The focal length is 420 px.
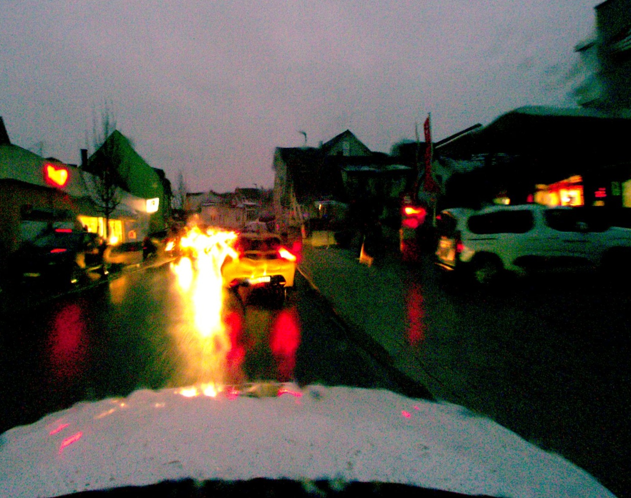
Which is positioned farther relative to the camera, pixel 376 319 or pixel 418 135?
pixel 418 135

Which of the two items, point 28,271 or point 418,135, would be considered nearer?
point 28,271

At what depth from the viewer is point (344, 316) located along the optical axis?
23.4ft

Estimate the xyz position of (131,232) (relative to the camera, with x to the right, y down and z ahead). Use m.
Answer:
(-14.13, -1.19, 30.11)

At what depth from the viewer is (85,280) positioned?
12108 millimetres

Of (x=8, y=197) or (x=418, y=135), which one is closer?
(x=8, y=197)

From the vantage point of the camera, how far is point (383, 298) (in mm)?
8724

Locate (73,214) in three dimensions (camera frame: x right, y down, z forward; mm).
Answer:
(-12848, -1755, 20335)

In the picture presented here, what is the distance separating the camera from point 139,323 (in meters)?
6.68

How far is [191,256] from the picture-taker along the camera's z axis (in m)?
25.8

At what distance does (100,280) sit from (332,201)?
3181 cm

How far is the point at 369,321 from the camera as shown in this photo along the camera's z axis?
22.0 ft

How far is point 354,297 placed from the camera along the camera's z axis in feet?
29.1

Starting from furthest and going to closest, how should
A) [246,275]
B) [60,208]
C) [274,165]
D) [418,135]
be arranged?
[274,165]
[418,135]
[60,208]
[246,275]

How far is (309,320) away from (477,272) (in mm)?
5053

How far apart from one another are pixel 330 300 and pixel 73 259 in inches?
305

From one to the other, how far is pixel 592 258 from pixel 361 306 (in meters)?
5.80

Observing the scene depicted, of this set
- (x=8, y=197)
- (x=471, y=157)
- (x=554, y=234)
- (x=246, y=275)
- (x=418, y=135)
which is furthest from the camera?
(x=471, y=157)

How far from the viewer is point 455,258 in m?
10.5

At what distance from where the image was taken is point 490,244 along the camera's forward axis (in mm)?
10219

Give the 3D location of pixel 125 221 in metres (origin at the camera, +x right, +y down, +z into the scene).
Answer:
(-14.61, -2.03, 30.09)

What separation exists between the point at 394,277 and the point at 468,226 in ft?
7.79

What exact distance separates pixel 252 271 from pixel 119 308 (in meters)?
2.79
